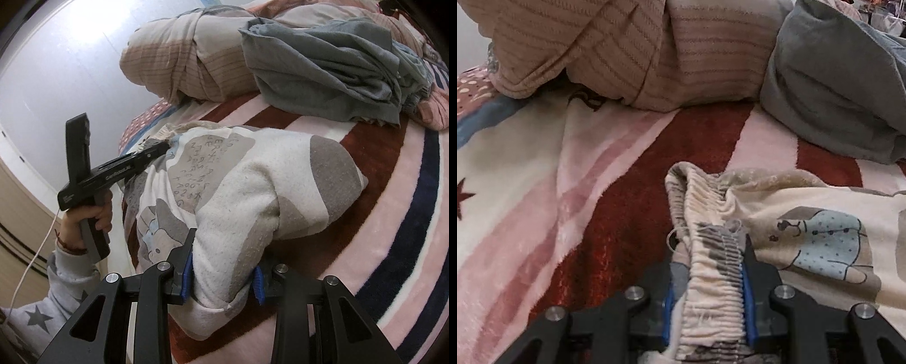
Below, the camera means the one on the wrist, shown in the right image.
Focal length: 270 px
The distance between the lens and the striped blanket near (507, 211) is 6.6 inches.
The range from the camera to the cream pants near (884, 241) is 4.0 inches.
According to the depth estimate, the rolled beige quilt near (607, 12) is 7.1 inches from the camera.
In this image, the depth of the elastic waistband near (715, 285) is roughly 3.5 inches.
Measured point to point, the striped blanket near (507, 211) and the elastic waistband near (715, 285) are 6.4 inches apart.
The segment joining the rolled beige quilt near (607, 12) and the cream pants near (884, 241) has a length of 9.9 inches.
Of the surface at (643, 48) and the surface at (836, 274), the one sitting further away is the surface at (643, 48).
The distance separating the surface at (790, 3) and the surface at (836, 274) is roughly 11.0 inches.
